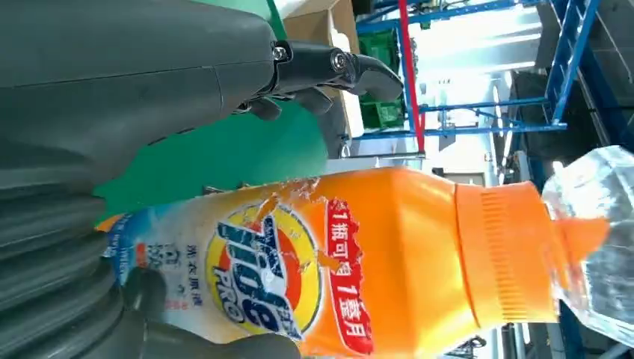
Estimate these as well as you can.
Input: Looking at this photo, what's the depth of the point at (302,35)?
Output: approx. 0.706 metres
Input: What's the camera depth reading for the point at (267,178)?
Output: approx. 0.644 metres
